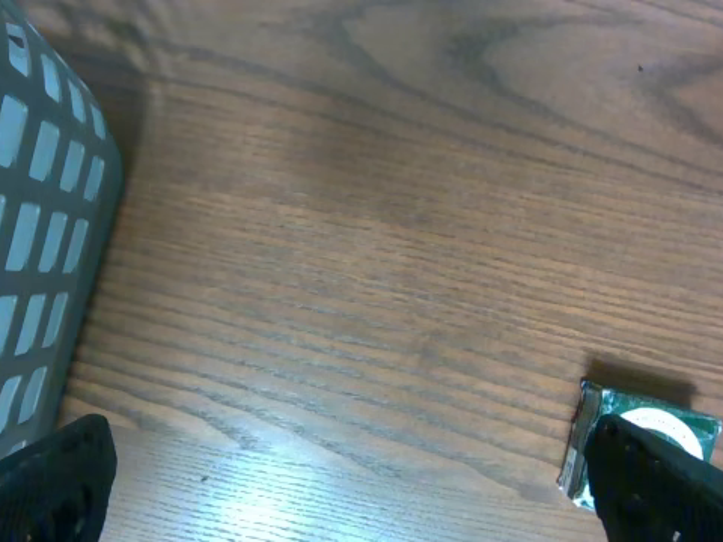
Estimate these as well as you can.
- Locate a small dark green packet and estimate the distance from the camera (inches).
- (693, 426), 9.9 in
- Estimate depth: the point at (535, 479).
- 10.8 in
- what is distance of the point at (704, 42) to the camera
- 11.6 in
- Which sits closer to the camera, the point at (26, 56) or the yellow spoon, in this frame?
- no yellow spoon in this image
